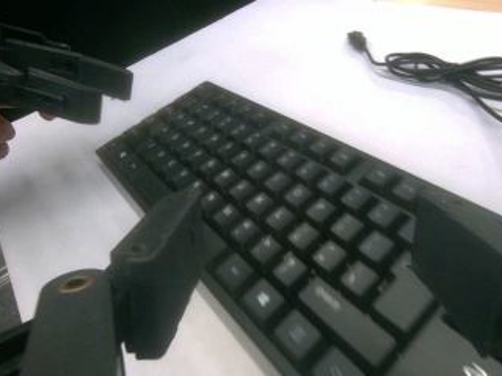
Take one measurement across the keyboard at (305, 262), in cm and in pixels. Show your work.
Actual size: about 12.4 cm
Endpoints: (236, 320), (410, 175)
Size in the image = sqrt((410 - 236)^2 + (320 - 175)^2) = 226 px
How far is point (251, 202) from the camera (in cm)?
20.9
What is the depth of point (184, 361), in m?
0.171
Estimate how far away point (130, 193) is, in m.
0.252
